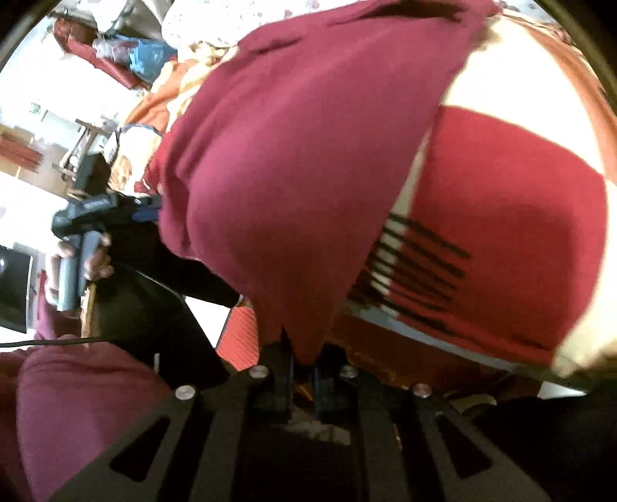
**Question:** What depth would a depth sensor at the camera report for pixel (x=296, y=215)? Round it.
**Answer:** 3 inches

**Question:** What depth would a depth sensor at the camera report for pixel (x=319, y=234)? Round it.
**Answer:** 3 inches

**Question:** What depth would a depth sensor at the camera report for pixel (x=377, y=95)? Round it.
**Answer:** 3 inches

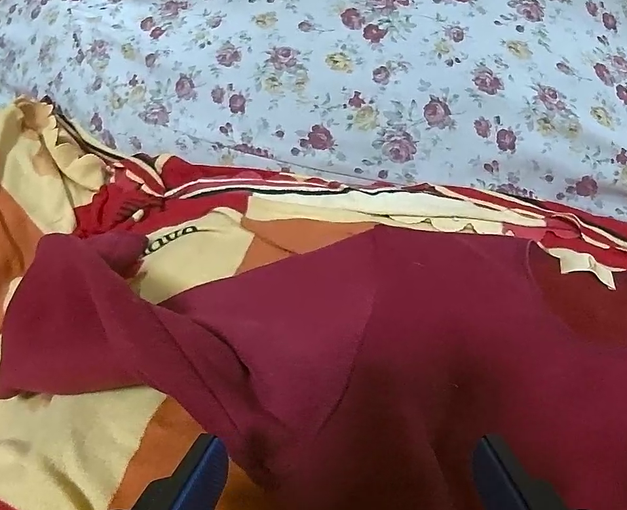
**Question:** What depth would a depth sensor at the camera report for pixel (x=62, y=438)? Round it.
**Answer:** 7 inches

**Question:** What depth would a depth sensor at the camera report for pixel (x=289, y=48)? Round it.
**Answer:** 15 inches

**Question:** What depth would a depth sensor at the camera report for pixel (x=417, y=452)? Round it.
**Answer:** 6 inches

